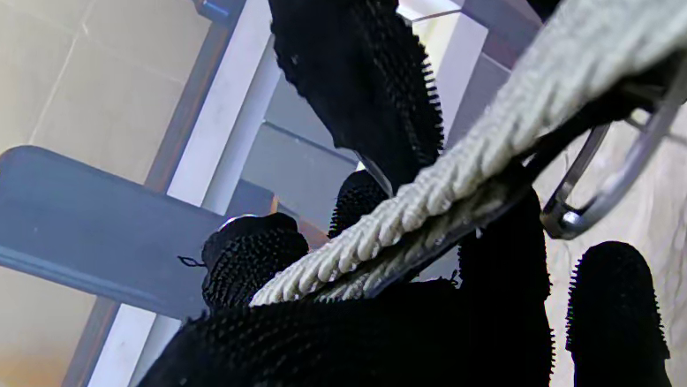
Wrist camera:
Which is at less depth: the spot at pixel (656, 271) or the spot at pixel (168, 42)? the spot at pixel (656, 271)
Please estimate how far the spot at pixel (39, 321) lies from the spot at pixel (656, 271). 40.1 cm
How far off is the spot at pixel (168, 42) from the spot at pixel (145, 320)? 20.8 cm
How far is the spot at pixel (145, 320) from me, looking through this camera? 36.6 cm
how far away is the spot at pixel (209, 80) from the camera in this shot 38.4 cm
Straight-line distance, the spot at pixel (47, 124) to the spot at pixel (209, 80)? 11.5 cm
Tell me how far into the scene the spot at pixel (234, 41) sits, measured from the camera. 39.0 cm
